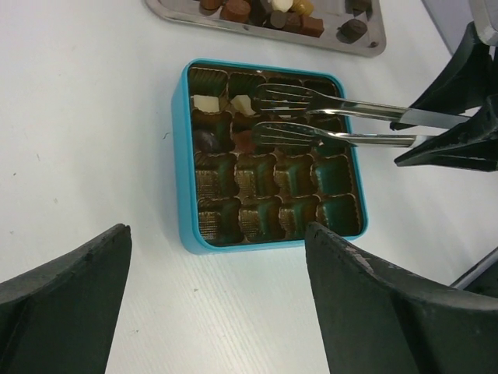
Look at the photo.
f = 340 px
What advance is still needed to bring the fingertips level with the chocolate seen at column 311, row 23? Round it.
36 centimeters
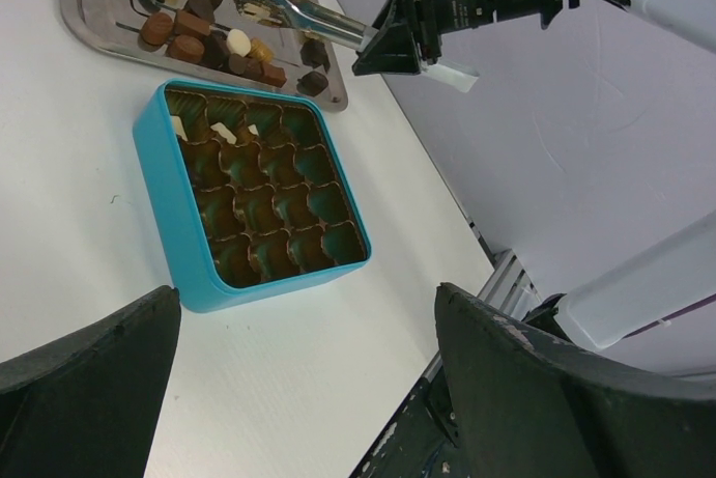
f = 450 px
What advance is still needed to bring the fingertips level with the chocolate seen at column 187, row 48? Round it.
34 centimeters
